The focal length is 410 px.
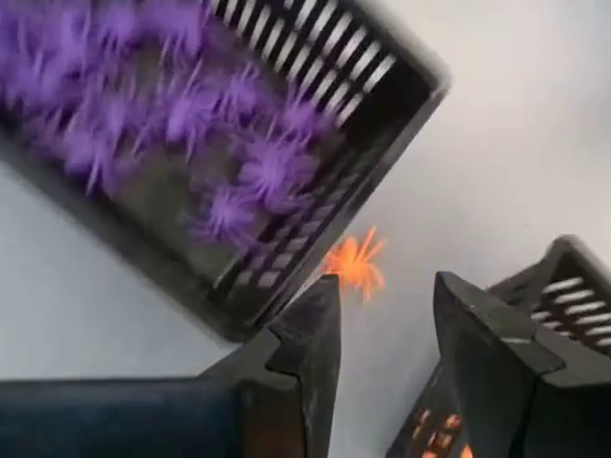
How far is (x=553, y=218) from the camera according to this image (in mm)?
218

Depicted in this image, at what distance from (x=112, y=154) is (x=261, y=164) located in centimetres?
5.5

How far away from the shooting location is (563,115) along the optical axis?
0.792ft

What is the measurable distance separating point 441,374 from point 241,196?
0.11m

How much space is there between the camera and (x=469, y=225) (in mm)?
201

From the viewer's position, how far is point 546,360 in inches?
2.35

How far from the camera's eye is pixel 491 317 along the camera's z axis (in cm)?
7.5

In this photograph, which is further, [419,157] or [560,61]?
[560,61]

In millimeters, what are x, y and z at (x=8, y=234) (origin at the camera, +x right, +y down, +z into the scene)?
(-99, 2, 147)

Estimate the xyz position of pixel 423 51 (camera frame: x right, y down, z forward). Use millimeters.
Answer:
(65, -97, 220)

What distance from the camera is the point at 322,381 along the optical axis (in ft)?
0.28

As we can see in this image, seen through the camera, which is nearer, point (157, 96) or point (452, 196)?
point (157, 96)

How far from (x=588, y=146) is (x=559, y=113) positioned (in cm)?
2.8

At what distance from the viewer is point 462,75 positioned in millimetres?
225

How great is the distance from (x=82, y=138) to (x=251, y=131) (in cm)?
6.2

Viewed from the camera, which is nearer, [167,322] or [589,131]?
[167,322]

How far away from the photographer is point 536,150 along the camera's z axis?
227 millimetres
